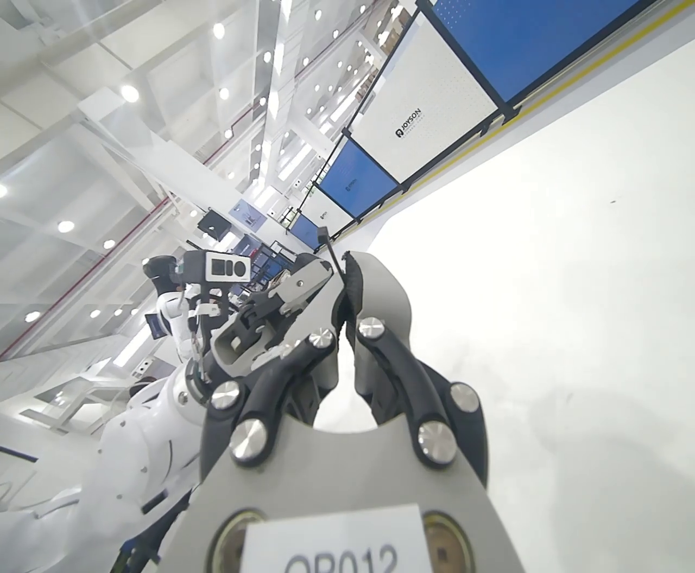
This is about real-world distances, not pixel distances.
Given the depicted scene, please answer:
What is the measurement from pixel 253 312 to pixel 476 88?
2.49 meters

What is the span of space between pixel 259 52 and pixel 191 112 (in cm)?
168.0

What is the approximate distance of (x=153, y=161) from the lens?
372.7 cm

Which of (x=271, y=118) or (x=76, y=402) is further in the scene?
(x=271, y=118)

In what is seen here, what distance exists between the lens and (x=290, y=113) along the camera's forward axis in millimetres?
5623

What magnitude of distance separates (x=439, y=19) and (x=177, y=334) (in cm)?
267.7

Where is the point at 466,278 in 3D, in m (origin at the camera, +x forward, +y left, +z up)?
(0.311, -0.145, -0.006)

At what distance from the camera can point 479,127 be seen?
6.948ft

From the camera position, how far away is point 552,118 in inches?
57.55

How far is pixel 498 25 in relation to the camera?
1584 mm

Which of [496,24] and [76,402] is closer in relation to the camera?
[496,24]

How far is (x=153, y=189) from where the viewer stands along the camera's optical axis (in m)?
4.63

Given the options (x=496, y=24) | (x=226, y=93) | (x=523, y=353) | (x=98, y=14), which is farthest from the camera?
(x=226, y=93)

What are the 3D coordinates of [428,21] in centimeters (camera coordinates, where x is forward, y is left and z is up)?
(173.6, -54.1, 179.0)

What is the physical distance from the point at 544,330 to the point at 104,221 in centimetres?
634.6

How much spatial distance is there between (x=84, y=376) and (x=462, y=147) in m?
7.06

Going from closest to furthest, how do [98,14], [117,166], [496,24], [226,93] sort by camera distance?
[496,24] → [98,14] → [117,166] → [226,93]

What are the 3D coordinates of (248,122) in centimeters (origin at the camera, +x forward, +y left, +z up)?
(543.2, 231.6, 338.3)

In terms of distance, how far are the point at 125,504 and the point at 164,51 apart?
535.7 cm

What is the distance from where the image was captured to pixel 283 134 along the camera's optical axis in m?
5.80

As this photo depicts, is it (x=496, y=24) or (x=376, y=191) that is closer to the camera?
(x=496, y=24)

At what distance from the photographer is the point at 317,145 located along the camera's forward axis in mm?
5858

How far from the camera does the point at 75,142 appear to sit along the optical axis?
345.1 cm
